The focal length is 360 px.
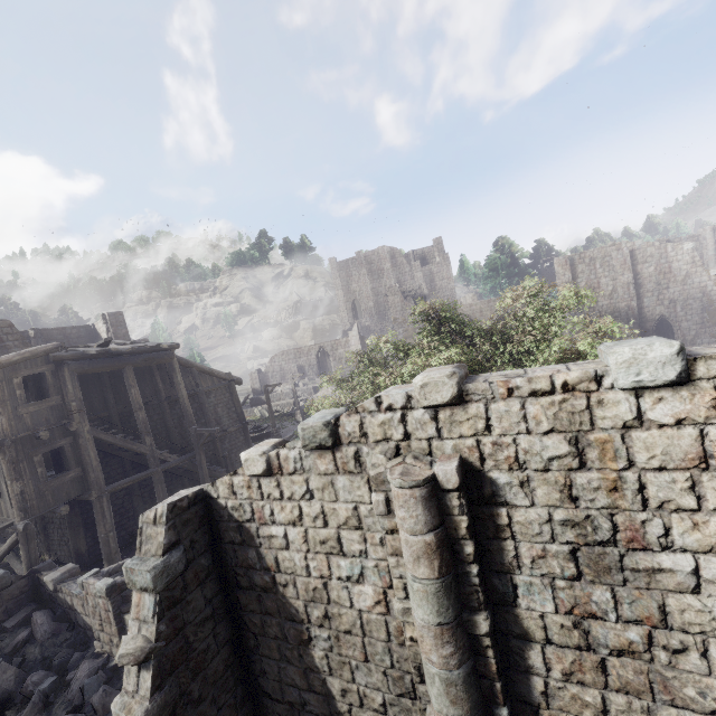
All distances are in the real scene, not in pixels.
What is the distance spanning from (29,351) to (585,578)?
1730 cm

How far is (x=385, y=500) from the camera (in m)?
5.12

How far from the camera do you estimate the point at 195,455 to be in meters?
17.7

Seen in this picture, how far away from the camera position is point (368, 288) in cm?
6350

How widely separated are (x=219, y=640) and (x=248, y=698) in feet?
5.26

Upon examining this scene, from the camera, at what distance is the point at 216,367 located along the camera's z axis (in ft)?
255

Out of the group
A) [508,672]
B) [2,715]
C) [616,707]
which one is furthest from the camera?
[2,715]

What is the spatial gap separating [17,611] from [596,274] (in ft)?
152

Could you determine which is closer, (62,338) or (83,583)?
(83,583)

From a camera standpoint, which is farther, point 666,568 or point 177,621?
point 177,621

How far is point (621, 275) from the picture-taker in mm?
35500

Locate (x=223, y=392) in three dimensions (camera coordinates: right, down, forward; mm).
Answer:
(-8567, 2168, 22750)

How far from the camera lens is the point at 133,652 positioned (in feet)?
19.3

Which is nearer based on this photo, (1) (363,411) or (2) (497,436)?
(2) (497,436)

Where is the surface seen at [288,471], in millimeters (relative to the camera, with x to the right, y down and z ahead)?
(-1223, 1986, 6262)

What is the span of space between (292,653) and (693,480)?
282 inches

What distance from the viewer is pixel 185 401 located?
17.9 metres

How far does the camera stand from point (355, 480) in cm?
568

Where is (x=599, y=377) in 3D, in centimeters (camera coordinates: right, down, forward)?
(274, 22, 406)

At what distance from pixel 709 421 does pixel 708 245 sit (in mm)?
51077

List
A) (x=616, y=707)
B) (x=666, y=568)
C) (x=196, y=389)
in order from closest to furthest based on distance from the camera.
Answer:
1. (x=666, y=568)
2. (x=616, y=707)
3. (x=196, y=389)

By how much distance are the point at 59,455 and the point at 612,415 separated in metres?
18.9

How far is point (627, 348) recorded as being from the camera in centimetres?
387
